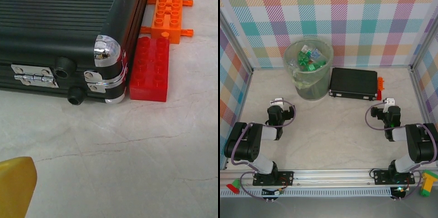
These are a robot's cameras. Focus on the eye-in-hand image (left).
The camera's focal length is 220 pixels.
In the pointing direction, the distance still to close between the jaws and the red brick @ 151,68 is 4 inches.
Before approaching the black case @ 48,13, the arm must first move 3 inches to the left and 2 inches up.
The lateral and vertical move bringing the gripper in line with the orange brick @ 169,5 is 1 inch to the right and 2 inches up.
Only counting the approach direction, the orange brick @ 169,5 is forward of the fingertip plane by 8 inches.
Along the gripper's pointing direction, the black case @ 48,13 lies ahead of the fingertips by 4 inches.
